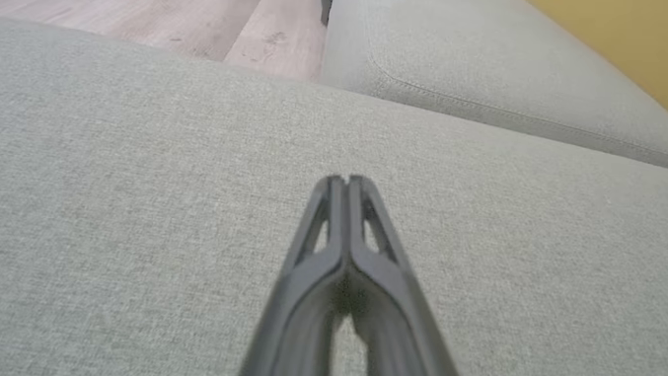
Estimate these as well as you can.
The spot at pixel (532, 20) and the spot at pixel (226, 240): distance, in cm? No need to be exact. I get 100 cm.
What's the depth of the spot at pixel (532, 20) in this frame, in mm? 1011 mm, roughly.
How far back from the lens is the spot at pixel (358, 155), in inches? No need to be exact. I'd estimate 13 in.
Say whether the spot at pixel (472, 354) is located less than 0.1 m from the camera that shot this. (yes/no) no
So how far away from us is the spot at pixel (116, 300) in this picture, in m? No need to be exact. Somewhere near 0.19 m.
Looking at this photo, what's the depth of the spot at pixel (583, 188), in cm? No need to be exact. Approximately 36 cm.
